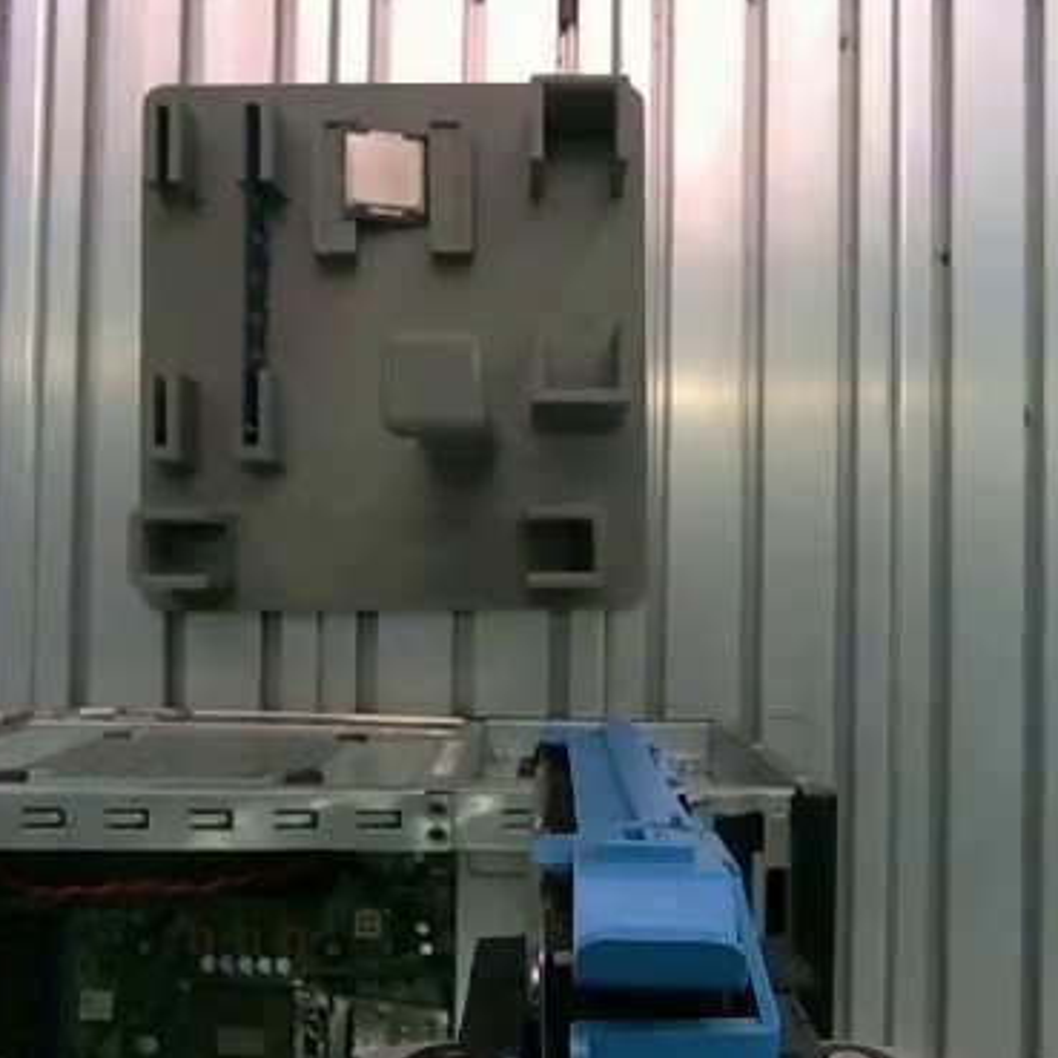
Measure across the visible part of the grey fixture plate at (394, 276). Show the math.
True size ≈ 21.5 cm
Edge pixels: (386, 86), (390, 607)
Size in pixels = sqrt((390 - 386)^2 + (607 - 86)^2) = 521 px
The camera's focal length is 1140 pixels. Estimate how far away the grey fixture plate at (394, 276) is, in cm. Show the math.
Depth = focal length * true size / size in pixels = 1140 * 21.5 / 521 = 47.0 cm
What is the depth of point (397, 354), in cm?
32.9
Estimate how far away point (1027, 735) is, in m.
0.48
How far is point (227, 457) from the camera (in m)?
0.46
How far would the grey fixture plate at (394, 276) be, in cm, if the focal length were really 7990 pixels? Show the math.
Depth = focal length * true size / size in pixels = 7990 * 21.5 / 521 = 329.7 cm
